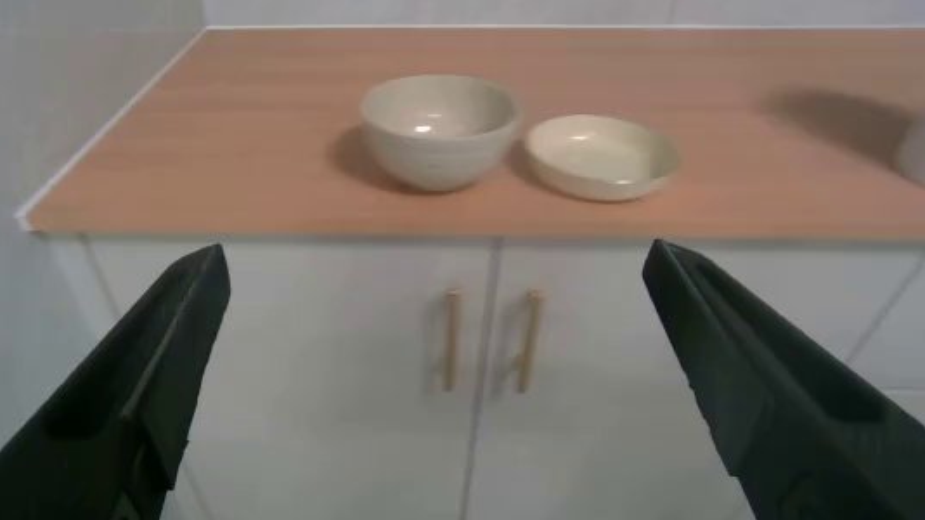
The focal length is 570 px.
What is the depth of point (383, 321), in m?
0.55
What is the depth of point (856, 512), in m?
0.07
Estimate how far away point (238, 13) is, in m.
0.87
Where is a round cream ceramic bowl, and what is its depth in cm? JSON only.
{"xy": [440, 118], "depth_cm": 53.9}
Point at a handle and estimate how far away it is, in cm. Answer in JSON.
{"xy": [536, 299], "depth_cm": 52.2}
